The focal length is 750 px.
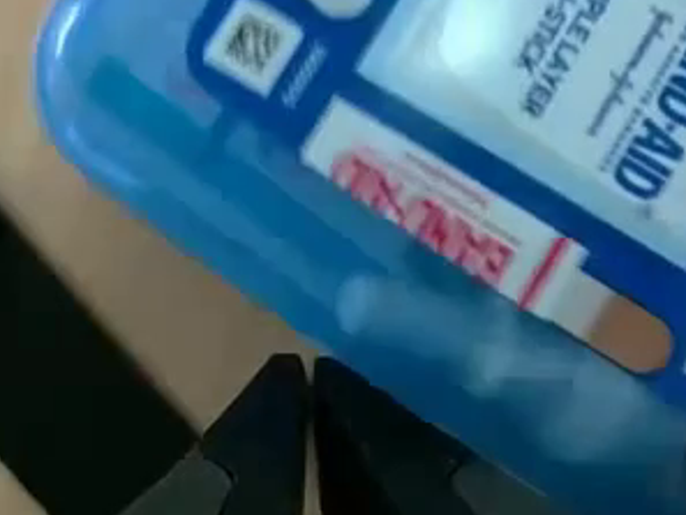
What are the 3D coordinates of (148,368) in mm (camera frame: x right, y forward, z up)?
(-29, 108, -16)

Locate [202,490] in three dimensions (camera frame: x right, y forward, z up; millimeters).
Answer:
(-12, 63, -20)

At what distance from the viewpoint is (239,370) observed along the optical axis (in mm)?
109

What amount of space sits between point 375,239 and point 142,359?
42mm

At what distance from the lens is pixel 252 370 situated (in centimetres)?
10.9

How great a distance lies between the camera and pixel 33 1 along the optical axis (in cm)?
10.7

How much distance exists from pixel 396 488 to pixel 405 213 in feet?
0.106

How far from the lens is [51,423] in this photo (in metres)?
0.106

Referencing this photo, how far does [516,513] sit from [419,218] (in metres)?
0.036

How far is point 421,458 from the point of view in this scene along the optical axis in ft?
0.238

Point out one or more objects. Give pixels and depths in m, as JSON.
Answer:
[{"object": "black strap", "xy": [1, 331], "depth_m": 0.106}]

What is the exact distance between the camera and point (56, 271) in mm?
107

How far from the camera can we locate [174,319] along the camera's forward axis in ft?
0.356

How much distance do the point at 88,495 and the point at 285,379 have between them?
3.9cm

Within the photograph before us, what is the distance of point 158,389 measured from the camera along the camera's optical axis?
0.353 ft
